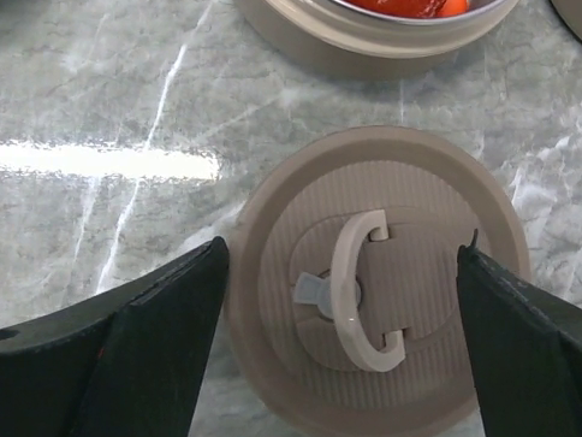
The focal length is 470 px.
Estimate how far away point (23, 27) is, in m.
0.159
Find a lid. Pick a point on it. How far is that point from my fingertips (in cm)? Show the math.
Where the fingertips would meet: pixel (340, 254), depth ≈ 14.9 cm
Lid: pixel (343, 312), depth ≈ 14.0 cm
Forward = object depth − fingertip depth = 14.0 − 14.9 = -0.9 cm
Right of the fingertips ≈ 0.1 cm
Down from the fingertips ≈ 1.6 cm
Total distance = √(forward² + right² + down²) = √((-0.9)² + 0.1² + 1.6²) = 1.8 cm
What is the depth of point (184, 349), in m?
0.114
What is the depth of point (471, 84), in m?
0.201
